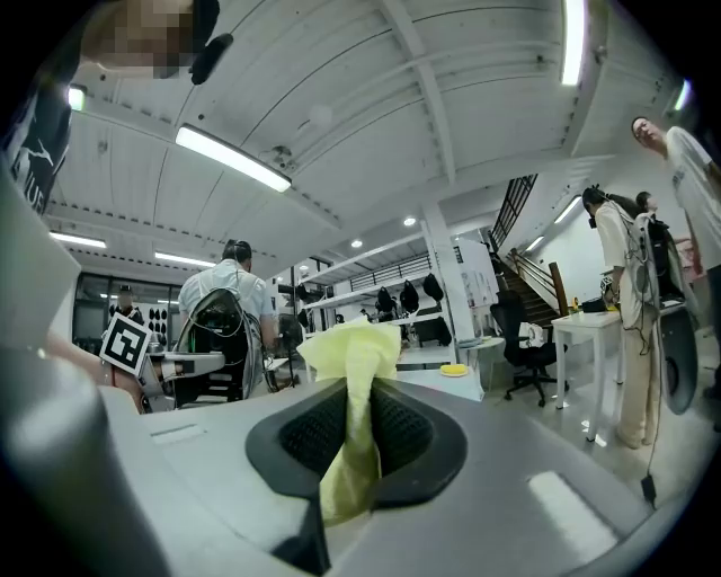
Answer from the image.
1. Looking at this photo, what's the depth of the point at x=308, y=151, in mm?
Maybe 1491mm.
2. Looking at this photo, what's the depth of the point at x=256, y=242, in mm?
Maybe 2928mm.
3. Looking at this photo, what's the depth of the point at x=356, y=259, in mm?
Maybe 2056mm.
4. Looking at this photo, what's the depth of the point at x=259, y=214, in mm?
Maybe 2248mm.
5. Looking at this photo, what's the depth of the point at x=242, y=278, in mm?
Maybe 713mm.
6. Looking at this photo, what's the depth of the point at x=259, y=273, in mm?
Maybe 4065mm.
